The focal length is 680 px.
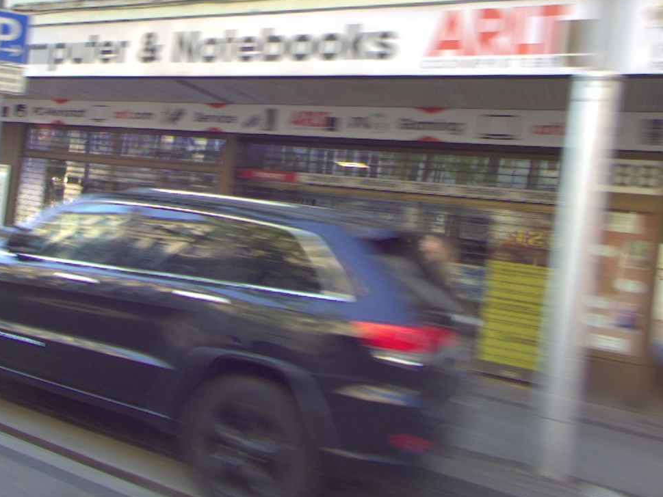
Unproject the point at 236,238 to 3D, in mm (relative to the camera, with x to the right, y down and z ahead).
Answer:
(-576, -54, 4013)

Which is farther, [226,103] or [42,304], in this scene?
[226,103]

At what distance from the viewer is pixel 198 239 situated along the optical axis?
4.12 metres

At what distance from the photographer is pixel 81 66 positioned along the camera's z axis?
894 cm

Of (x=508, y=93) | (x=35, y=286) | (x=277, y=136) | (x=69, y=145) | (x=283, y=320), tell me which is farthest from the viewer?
(x=69, y=145)

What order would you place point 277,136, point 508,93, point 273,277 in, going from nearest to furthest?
point 273,277 → point 508,93 → point 277,136

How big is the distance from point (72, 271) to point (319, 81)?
15.1 feet

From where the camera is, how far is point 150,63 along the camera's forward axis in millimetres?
8516

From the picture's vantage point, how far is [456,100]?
8.84m

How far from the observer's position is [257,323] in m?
3.81

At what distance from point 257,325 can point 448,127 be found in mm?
5794

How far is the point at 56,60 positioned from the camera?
909 cm

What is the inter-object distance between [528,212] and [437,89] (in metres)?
2.20

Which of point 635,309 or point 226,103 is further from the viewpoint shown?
point 226,103

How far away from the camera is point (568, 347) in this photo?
5.40m

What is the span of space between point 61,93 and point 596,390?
873cm

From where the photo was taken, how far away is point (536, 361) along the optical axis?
912 cm

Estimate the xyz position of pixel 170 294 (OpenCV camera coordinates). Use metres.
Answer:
(-0.97, 0.27, 3.97)

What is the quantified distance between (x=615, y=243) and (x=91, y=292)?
6312mm

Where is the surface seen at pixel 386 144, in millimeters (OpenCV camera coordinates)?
(714, -1351, 9338)

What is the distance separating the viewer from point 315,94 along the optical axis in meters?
8.86

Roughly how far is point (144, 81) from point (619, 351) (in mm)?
6641
